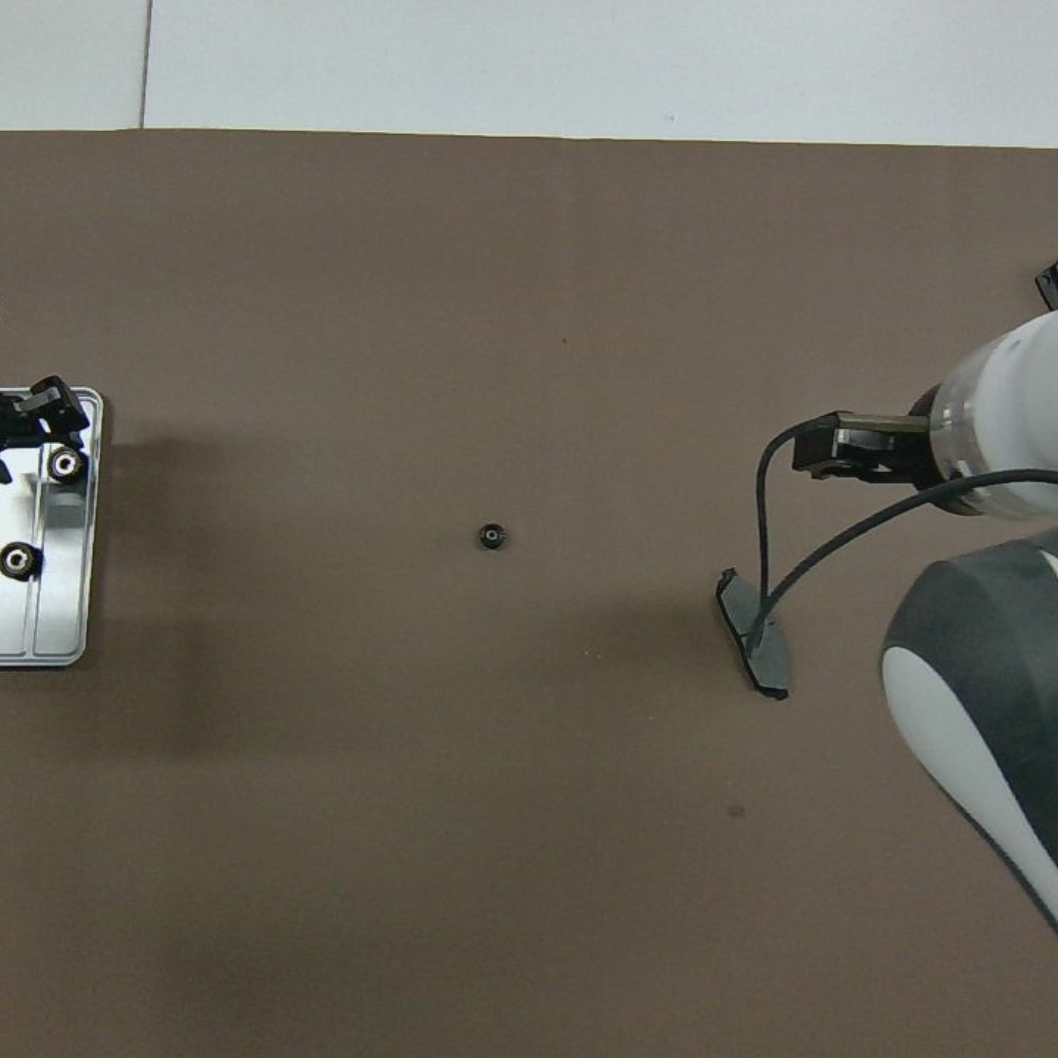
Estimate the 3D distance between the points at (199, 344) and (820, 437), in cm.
57.8
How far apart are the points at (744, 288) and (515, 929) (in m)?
0.590
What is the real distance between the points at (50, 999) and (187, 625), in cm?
31.6
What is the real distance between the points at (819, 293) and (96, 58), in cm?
70.6
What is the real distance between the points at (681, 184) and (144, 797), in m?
0.715
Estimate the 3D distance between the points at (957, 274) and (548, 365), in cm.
38.3
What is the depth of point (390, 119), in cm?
93.3
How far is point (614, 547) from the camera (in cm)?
88.2
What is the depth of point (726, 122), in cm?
93.5
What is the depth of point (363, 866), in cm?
84.3
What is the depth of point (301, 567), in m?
0.875
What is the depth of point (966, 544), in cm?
88.5
